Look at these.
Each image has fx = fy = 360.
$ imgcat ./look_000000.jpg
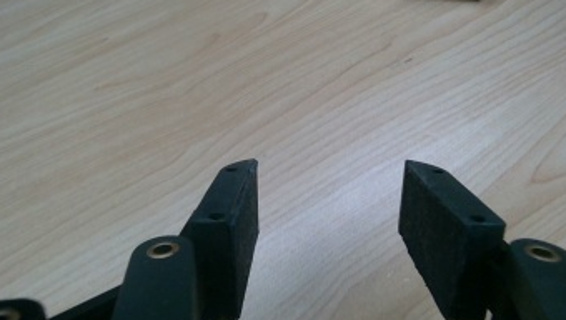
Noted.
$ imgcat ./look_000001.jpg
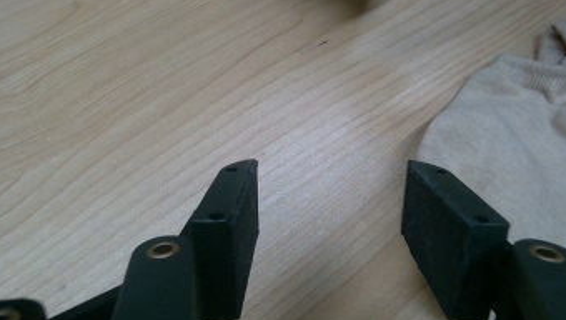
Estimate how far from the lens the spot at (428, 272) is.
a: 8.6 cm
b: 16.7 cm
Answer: a
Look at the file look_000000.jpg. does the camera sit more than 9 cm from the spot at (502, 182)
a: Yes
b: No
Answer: a
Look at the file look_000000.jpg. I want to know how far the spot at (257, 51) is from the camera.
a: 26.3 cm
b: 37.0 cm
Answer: a
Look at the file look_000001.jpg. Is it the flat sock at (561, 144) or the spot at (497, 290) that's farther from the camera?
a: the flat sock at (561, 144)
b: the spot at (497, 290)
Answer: a
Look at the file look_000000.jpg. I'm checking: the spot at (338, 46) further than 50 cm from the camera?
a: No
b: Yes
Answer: a
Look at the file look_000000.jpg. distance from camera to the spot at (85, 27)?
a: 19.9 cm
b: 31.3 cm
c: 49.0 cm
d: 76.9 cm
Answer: b
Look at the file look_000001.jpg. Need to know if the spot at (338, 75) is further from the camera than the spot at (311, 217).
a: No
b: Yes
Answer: b
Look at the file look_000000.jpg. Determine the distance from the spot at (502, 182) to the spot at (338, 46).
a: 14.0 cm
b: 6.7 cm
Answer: a
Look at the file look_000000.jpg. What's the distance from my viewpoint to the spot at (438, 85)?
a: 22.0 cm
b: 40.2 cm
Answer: a
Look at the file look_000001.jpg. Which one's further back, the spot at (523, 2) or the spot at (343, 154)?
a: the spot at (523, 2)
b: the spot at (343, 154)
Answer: a
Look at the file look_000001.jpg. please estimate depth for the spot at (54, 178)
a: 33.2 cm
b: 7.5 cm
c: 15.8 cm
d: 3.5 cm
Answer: c
